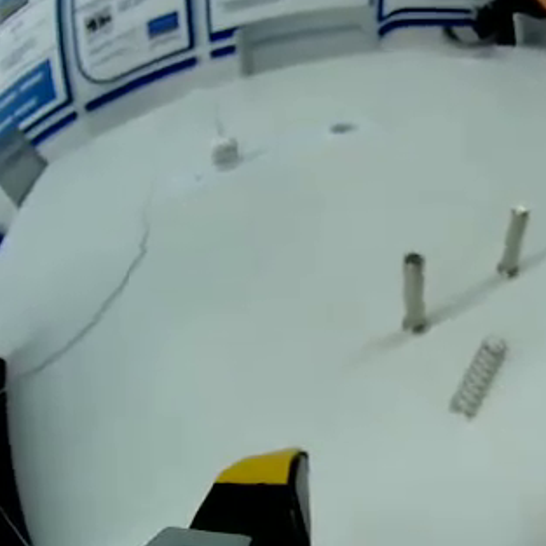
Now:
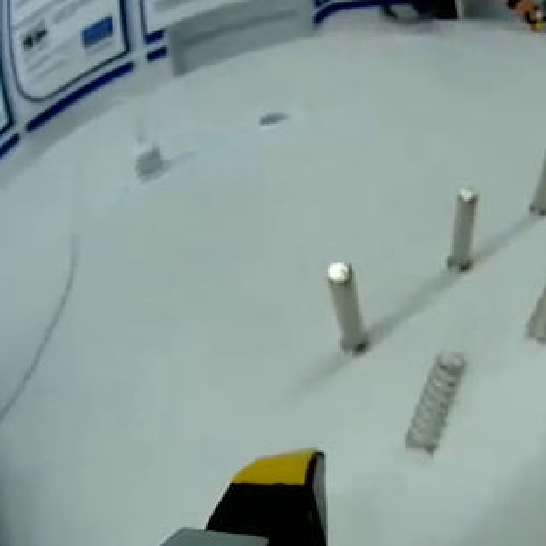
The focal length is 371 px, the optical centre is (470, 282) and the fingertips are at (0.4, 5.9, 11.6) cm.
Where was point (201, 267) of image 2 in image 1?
[275, 251]
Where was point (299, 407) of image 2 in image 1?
[360, 372]
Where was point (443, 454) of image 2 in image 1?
[481, 423]
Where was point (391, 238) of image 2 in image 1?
[450, 241]
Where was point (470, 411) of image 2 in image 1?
[507, 390]
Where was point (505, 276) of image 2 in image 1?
[545, 283]
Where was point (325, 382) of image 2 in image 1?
[383, 356]
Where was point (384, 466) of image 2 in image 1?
[429, 427]
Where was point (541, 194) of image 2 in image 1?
out of view
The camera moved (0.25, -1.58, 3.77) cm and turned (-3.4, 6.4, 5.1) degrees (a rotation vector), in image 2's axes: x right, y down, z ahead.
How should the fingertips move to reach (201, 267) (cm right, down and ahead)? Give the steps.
In image 1: (275, 251)
Lens distortion: large, but it mostly cancels out here
Without the rotation = (275, 251) rotated by (3.4, -6.4, -5.1) degrees = (214, 247)
Parallax in y = 247 - 267 = -20 px
Pixels from centre = 247 - 282 = -35 px
Depth = (focal length * move down - pixels from centre * move ahead) / parallax = (371 * (-1.58) - (-35) * 3.77) / (-20) = (-586.18 - (-131.95)) / (-20) = -454.23 / (-20) = 22.7 cm
Right of the camera ≈ -20.4 cm
Down from the camera ≈ -1.1 cm
From the fingertips = (right, down, depth) - fingertips = (-20.4, -1.1, 22.7) - (0.4, 5.9, 11.6) = (-20.8, -7.0, 11.1) cm
If I closed now, would that point be between the fingertips? no
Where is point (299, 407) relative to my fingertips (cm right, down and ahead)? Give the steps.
In image 1: (360, 372)
Lens distortion: too large to triangulate
Estimated depth ≈ 16.7 cm
Right of the camera ≈ -8.7 cm
Down from the camera ≈ 6.4 cm
From the fingertips = (right, down, depth) - fingertips = (-8.7, 6.4, 16.7) - (0.4, 5.9, 11.6) = (-9.1, 0.5, 5.1) cm
If I closed now, would that point be between the fingertips? no
